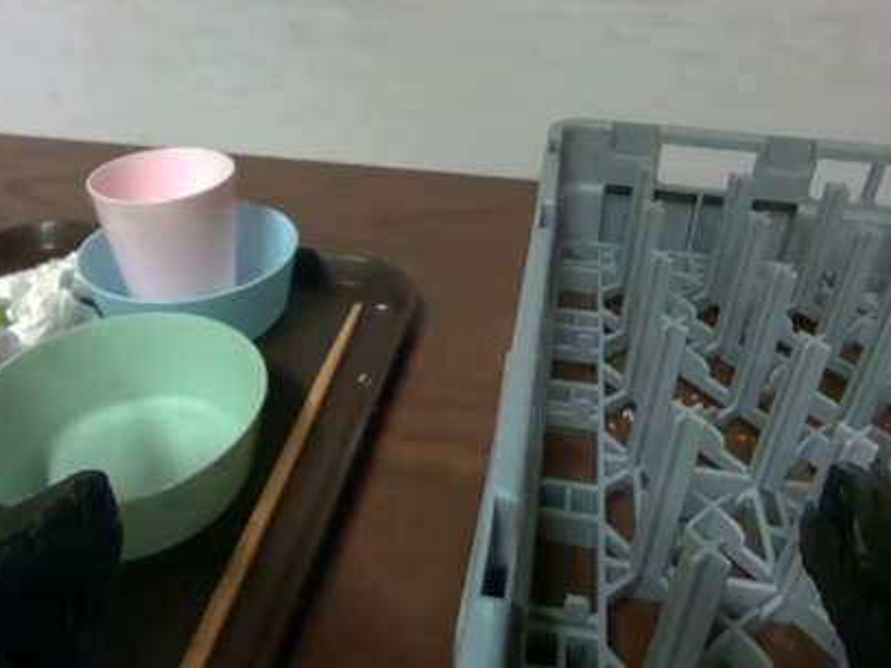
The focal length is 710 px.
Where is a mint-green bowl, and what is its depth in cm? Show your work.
Pixel: (132, 398)
Opposite edges: (2, 369), (248, 473)
Size in pixels = √((248 - 2)² + (473 - 369)²) = 267 px
Real size ≈ 11.6 cm
Distance = focal length · real size / size in pixels = 710 · 11.6 / 267 = 30.8 cm
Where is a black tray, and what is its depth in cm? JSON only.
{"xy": [169, 579], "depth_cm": 26.6}
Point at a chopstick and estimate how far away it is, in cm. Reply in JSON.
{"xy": [223, 599], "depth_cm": 25.8}
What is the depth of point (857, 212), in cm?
42.9
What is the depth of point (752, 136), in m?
0.427
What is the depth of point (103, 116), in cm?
65.6
